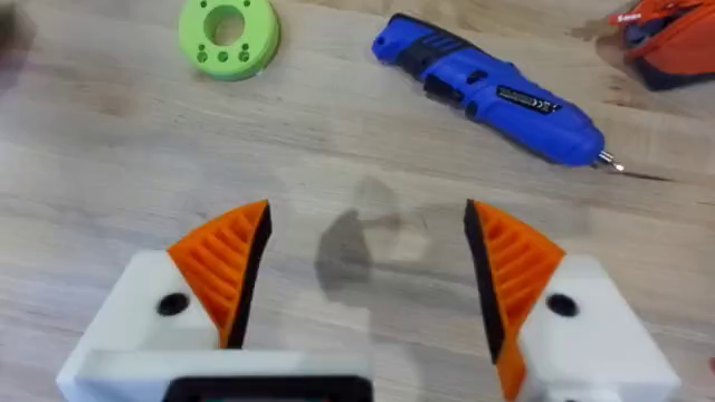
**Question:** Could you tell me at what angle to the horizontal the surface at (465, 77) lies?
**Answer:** 13 deg

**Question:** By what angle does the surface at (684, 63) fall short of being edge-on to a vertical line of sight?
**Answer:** 18 deg

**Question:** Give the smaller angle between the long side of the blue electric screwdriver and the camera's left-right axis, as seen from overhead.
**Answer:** 32 deg

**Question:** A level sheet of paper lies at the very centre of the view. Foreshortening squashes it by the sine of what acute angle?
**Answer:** 85 deg

